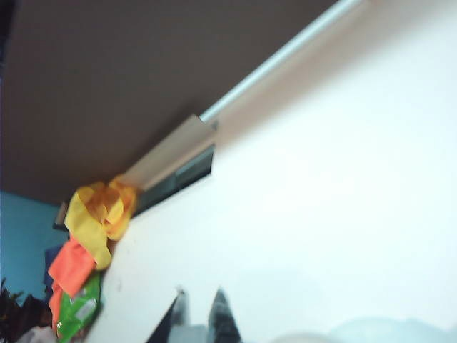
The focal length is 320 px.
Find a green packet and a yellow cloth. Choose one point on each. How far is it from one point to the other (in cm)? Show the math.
Green packet: at (78, 310), depth ≈ 69.7 cm
Yellow cloth: at (101, 209), depth ≈ 81.9 cm
Gap across the image ≈ 20.2 cm
Depth gap = 81.9 - 69.7 = 12.2 cm
Distance = sqrt(gap across the image^2 + depth gap^2) = sqrt(20.2^2 + 12.2^2) = 23.6 cm
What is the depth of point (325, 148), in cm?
35.6
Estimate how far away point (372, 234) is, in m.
0.276
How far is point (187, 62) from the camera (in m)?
0.494
